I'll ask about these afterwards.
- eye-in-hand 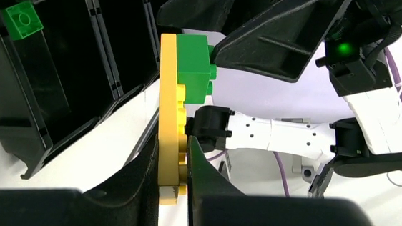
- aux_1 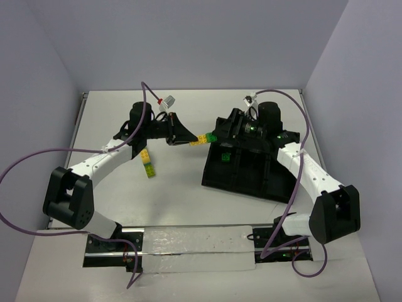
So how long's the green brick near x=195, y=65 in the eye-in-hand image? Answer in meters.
0.043 m

